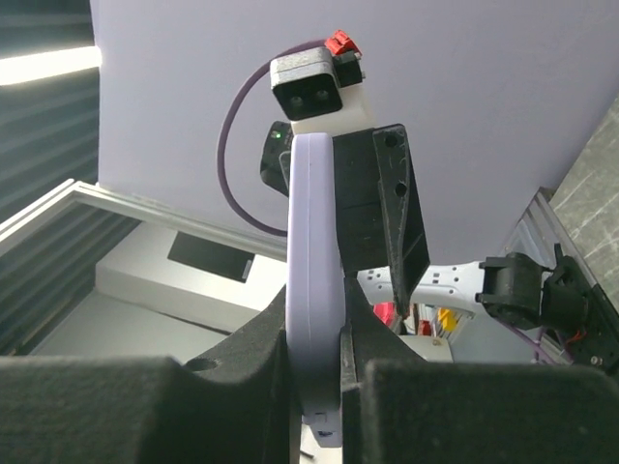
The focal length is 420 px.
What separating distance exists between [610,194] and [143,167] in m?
0.85

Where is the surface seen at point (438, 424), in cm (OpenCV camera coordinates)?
(1.0, 1.4, 3.0)

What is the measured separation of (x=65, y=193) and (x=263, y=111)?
0.46 metres

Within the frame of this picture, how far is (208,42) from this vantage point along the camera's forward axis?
74.3cm

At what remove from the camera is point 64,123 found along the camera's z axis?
9.151 ft

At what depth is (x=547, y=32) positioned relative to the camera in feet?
2.05

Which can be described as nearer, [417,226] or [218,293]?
[417,226]

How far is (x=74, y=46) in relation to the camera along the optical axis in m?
2.66

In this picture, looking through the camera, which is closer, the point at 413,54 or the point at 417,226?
the point at 417,226

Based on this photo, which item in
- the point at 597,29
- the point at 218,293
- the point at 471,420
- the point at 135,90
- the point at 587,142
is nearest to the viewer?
the point at 471,420

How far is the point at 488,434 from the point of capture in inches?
1.16

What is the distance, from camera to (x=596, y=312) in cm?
51.8

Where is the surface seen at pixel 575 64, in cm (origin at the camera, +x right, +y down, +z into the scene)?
(43.0, -27.1, 63.9)

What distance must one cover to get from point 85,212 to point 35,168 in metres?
0.66

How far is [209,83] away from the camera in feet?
2.56

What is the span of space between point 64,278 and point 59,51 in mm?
1677

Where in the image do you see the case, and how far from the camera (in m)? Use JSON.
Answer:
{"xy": [314, 243], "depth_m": 0.103}

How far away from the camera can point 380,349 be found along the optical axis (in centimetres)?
8.1
